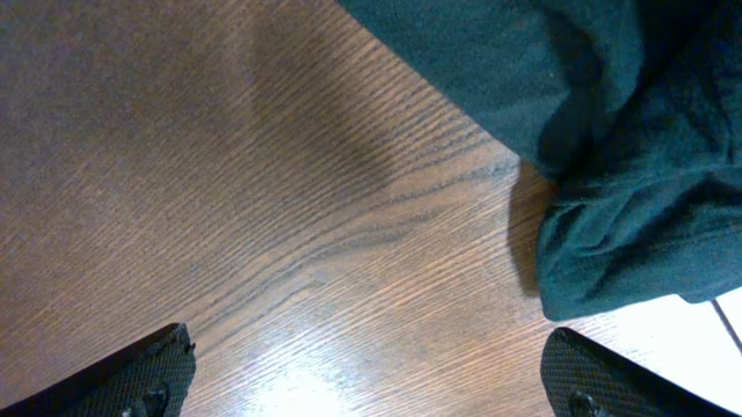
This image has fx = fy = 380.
up or down, tool frame, gripper line to the dark garment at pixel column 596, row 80, how far
[A] 5.9 centimetres down [B] 5.9 centimetres up
Answer:
[B] 5.9 centimetres up
Give the horizontal offset in the image from the fingertips to the dark garment.
[A] 7.0 centimetres right [B] 7.0 centimetres left
Answer:
[A] 7.0 centimetres right
